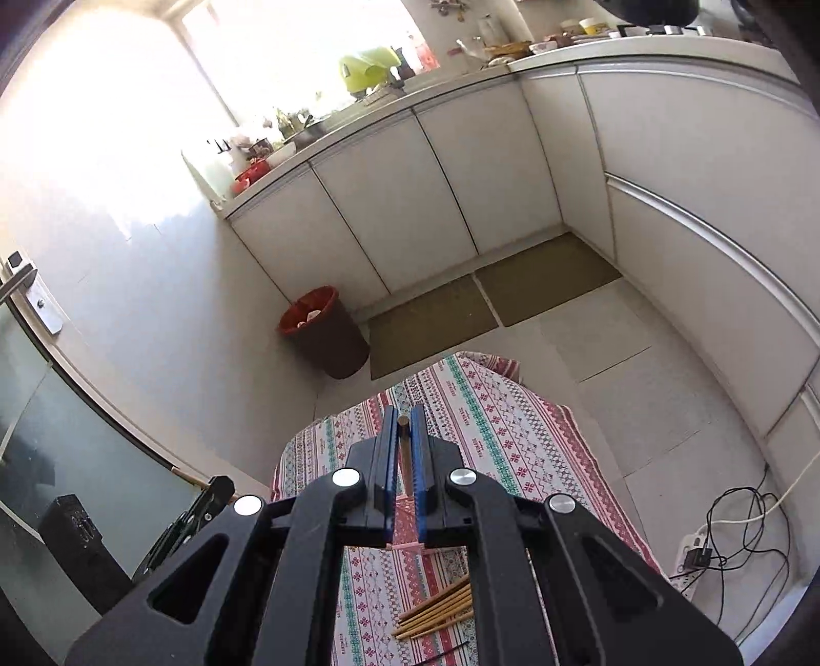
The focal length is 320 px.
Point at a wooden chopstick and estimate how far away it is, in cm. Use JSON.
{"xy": [423, 604], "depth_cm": 33.9}
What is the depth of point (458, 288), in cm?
130.1
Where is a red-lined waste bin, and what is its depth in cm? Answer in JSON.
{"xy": [331, 340], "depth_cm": 112.0}
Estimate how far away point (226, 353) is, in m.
0.834
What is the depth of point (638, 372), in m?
0.679
